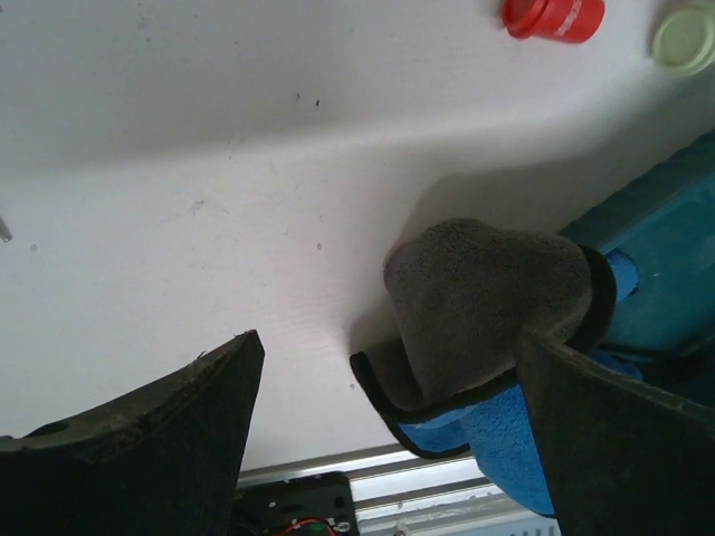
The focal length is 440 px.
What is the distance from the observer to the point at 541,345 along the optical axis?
0.124m

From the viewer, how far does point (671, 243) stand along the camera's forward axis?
11.38 inches

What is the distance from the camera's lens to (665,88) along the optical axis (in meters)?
0.261

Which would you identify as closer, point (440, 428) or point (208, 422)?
point (208, 422)

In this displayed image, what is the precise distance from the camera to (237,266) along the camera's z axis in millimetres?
268

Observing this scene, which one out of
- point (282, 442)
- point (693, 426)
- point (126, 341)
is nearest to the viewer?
point (693, 426)

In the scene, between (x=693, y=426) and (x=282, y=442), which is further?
(x=282, y=442)

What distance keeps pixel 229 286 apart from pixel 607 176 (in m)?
0.247

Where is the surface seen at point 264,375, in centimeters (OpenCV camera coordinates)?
(-6.3, 7.1, 29.3)

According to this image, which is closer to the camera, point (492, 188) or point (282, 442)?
point (492, 188)

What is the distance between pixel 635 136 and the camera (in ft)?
0.878

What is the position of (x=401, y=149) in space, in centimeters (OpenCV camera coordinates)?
(2.5, -7.1, 25.6)

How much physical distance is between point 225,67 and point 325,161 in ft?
0.238

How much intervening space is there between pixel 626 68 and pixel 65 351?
1.255 ft

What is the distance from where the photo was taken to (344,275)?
0.908 ft

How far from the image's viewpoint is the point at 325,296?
28.0 cm

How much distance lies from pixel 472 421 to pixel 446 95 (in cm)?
18.5

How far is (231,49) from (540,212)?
205 mm

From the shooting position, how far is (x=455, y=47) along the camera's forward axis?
24.2 cm

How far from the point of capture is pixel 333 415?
0.308 m

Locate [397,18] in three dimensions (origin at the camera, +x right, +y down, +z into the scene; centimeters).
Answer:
(2.1, -13.6, 23.5)

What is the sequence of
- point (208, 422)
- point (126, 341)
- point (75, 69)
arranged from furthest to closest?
point (126, 341) > point (75, 69) > point (208, 422)

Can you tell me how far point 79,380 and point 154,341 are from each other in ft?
0.186
